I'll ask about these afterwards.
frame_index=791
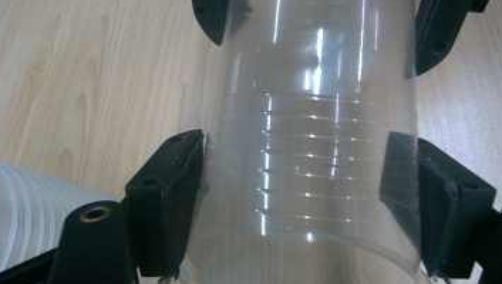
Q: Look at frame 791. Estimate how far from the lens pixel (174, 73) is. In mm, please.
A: Approximately 241 millimeters.
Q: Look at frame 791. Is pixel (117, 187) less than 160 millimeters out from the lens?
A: Nope.
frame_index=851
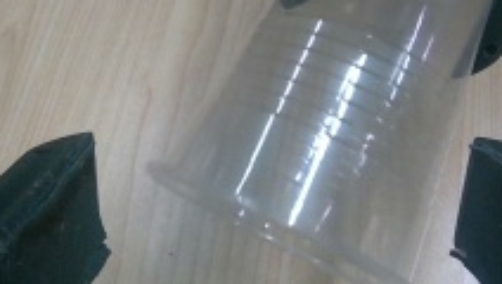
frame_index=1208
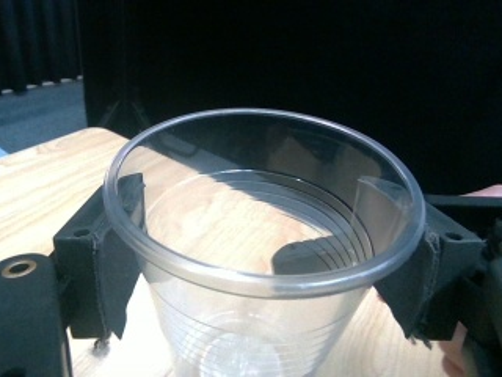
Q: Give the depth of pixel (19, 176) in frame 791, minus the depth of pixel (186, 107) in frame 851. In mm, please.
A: -114 millimeters.
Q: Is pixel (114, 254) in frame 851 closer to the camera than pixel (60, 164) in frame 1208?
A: Yep.
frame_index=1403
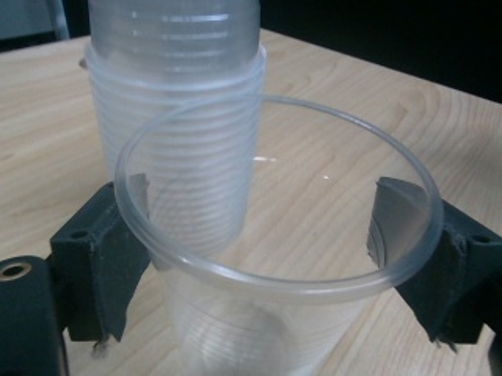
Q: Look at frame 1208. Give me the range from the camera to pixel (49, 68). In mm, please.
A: Approximately 2105 millimeters.
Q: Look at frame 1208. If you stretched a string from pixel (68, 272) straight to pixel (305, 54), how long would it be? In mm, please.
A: Approximately 1001 millimeters.
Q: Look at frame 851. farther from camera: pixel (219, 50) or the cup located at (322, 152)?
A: Pixel (219, 50).
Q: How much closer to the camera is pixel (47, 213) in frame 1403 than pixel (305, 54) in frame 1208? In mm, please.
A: 789 millimeters.
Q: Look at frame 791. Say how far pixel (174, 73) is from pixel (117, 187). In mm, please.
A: Approximately 94 millimeters.
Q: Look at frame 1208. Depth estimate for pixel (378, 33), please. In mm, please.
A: Approximately 861 millimeters.
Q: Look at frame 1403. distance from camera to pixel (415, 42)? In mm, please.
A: Approximately 890 millimeters.
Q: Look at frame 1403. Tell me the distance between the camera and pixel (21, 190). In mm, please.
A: Approximately 193 millimeters.
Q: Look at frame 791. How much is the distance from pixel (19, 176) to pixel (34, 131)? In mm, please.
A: Approximately 163 millimeters.
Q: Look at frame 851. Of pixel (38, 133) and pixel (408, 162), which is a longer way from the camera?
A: Pixel (38, 133).
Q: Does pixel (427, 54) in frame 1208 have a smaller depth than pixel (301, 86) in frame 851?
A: Nope.
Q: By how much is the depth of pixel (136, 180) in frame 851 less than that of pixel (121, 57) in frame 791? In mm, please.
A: 41 millimeters.
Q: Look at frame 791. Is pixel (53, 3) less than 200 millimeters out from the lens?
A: Nope.
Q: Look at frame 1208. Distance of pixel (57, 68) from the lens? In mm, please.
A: Approximately 2124 millimeters.
